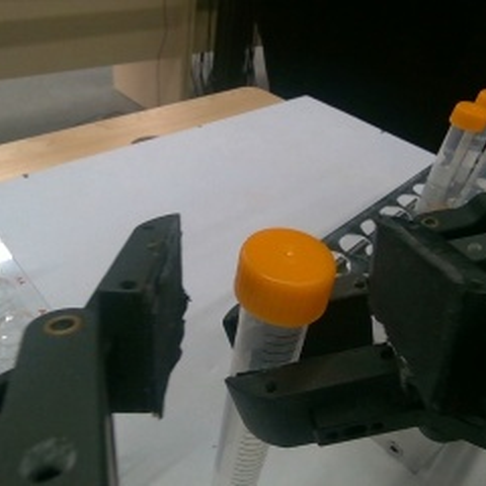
Measure the width of the orange cap @ x=284, y=272 from the image.
=> 0.020 meters
please estimate depth for the orange cap @ x=284, y=272
=> 0.092 meters
